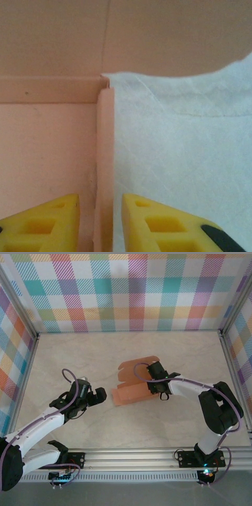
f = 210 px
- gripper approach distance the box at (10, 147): 3.7 centimeters
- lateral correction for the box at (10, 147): Left
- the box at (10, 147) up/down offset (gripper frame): Up by 0.7 centimeters
